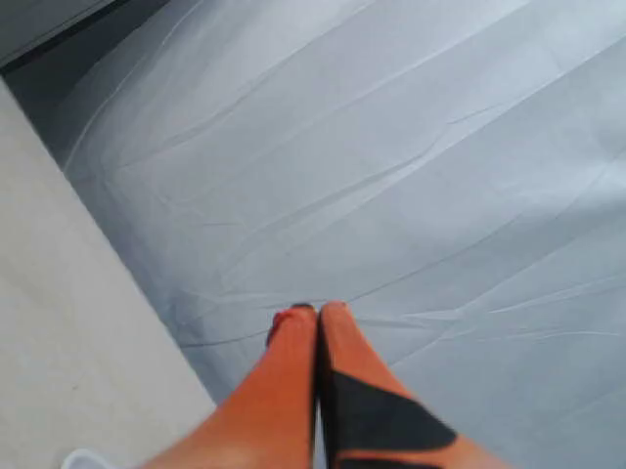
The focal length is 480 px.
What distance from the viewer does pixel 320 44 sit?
715 mm

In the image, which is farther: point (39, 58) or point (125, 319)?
point (39, 58)

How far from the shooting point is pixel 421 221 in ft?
2.485

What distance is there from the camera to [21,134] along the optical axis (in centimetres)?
61.3

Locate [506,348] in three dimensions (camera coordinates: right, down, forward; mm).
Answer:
(317, 221, 791)

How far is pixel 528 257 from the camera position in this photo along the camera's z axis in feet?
2.497

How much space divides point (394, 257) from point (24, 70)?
903mm

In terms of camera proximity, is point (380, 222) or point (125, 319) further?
point (380, 222)

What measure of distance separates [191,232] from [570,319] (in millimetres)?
621

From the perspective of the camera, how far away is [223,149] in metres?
0.733

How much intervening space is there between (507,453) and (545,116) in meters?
0.559

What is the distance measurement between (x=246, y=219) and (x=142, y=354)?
0.247 metres

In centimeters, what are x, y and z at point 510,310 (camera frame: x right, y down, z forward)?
(32.0, 15.7, 78.2)

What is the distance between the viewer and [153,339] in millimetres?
666

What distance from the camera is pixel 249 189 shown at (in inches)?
29.40

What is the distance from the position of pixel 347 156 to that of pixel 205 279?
0.299m

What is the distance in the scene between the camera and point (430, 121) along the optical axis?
2.387ft

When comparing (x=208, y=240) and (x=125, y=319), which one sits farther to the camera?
(x=208, y=240)

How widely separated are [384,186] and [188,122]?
1.033ft

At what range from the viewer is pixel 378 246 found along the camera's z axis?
770 mm

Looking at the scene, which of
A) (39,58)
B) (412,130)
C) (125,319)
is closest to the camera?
(125,319)

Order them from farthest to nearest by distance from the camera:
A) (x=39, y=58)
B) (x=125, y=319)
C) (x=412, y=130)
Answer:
1. (x=39, y=58)
2. (x=412, y=130)
3. (x=125, y=319)

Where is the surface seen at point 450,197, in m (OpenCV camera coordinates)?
(0.215, -0.023, 0.748)
